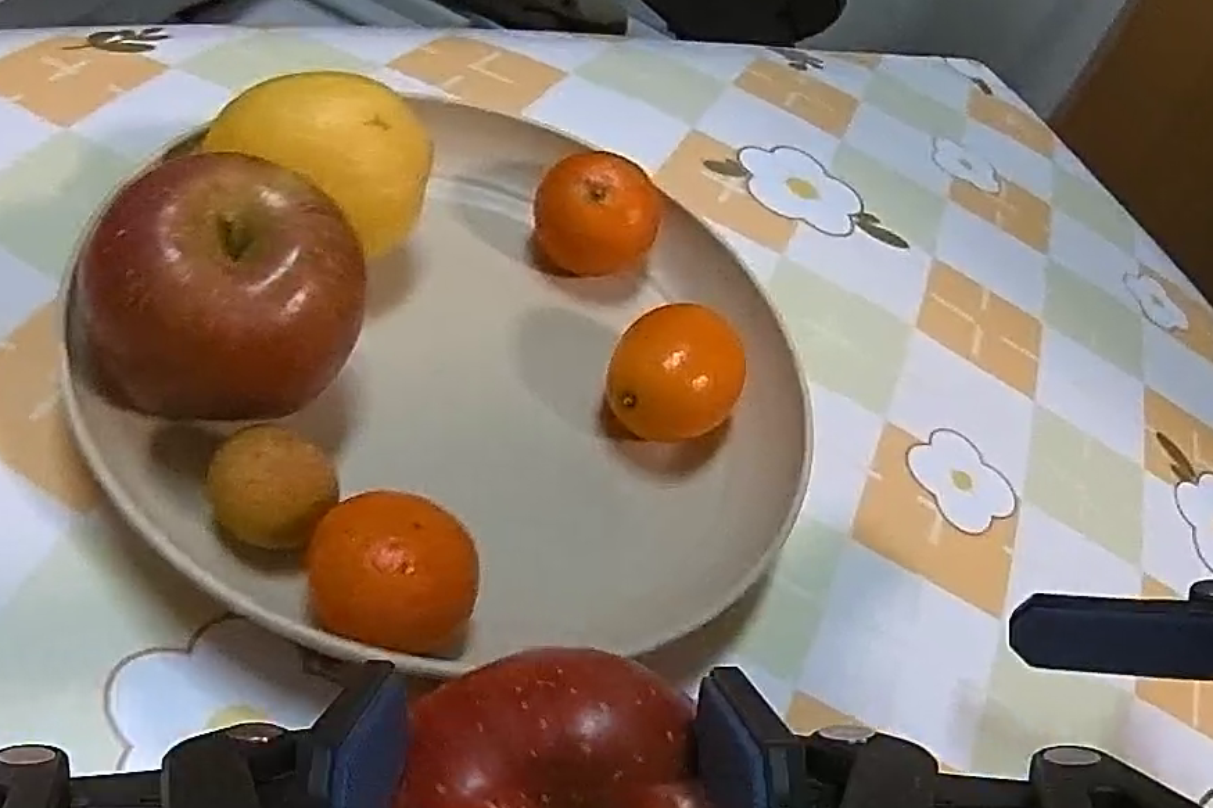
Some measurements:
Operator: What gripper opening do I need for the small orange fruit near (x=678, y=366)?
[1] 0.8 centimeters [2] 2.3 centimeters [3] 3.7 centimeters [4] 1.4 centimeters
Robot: [3] 3.7 centimeters
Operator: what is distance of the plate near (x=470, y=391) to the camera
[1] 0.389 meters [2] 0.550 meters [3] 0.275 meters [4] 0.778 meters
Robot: [3] 0.275 meters
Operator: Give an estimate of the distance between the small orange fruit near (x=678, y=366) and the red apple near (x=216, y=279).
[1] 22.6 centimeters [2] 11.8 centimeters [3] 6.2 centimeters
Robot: [2] 11.8 centimeters
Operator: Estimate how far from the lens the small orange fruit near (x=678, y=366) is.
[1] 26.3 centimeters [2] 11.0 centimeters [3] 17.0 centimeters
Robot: [1] 26.3 centimeters
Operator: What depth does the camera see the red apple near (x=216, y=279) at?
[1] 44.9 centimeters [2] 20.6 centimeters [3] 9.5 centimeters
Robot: [2] 20.6 centimeters
